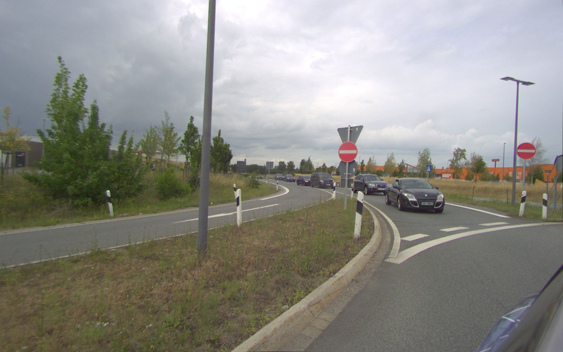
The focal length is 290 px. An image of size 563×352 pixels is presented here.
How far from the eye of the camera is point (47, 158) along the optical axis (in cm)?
1261

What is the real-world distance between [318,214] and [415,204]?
5079 mm

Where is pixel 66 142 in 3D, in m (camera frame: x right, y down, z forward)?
(-9.59, -1.31, 13.22)

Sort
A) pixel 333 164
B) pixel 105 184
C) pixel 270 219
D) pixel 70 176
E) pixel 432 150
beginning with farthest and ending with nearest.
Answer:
pixel 432 150 > pixel 105 184 > pixel 70 176 > pixel 333 164 > pixel 270 219

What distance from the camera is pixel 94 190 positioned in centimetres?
1398

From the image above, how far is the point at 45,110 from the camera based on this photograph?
48.8ft

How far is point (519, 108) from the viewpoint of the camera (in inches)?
659

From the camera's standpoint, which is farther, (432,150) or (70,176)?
(432,150)

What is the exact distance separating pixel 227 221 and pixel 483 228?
296 inches

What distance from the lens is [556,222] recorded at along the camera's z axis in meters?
10.0

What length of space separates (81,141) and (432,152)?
5401 cm

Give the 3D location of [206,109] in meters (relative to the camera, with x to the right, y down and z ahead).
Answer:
(-1.13, -0.96, 4.60)

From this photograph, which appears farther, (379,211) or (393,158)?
(393,158)

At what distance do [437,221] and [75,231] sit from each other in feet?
36.0

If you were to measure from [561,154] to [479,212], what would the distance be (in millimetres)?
7143

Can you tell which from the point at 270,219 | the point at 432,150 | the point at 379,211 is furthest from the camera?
the point at 432,150

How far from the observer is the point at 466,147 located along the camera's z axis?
44465 mm

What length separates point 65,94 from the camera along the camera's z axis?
1565 centimetres

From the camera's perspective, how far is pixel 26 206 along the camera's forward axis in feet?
39.1

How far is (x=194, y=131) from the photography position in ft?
101

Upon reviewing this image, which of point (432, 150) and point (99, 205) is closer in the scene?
point (99, 205)

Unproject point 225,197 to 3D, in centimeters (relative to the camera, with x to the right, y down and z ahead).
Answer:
(-326, 149, 1798)

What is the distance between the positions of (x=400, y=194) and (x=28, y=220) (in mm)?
14630
